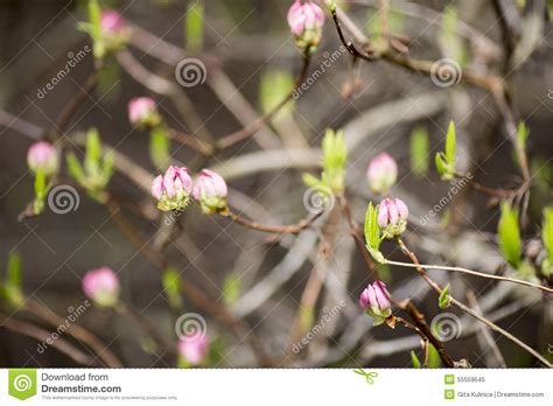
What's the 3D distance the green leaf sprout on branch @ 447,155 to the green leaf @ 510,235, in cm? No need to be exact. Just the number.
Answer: 6
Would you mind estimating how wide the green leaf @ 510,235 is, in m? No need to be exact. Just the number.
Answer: 0.01
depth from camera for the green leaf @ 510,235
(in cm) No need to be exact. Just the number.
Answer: 49
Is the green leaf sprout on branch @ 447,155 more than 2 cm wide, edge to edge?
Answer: no
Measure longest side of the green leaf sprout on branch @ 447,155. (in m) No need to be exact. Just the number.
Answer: 0.03
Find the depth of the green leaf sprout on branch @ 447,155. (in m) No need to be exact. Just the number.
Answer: 0.53
